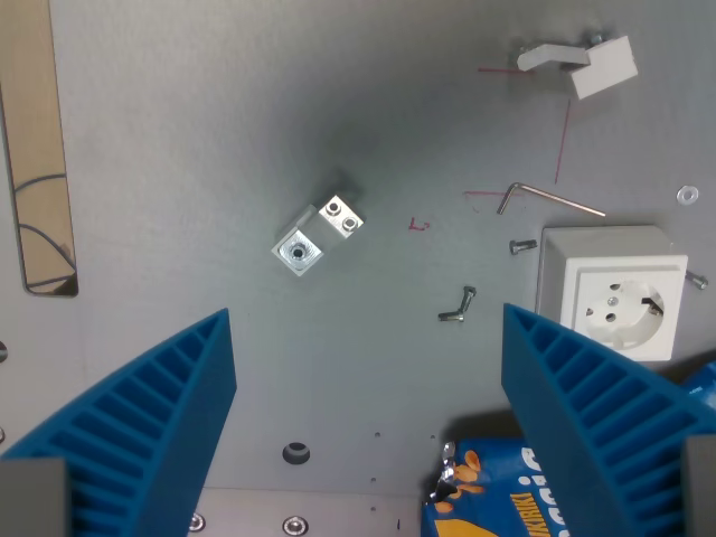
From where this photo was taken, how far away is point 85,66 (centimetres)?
30.1 cm.
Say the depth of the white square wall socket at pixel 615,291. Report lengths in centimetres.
31.9 cm.
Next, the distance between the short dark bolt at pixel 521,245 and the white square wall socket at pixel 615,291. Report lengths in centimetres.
4.9 cm.
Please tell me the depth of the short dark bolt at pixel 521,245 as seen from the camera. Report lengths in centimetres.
33.9 cm.
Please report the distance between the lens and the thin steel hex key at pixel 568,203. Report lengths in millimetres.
330 mm.
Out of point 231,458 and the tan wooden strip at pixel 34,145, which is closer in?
The tan wooden strip at pixel 34,145.
